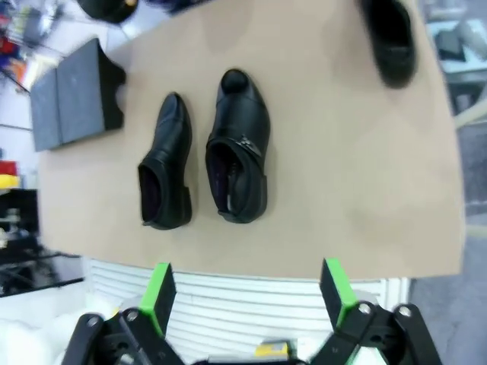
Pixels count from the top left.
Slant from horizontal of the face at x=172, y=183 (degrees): 85
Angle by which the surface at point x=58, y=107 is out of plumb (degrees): 75
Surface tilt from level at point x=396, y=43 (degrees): 40
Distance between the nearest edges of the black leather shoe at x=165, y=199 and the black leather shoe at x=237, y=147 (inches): 3.1
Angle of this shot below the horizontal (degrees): 66
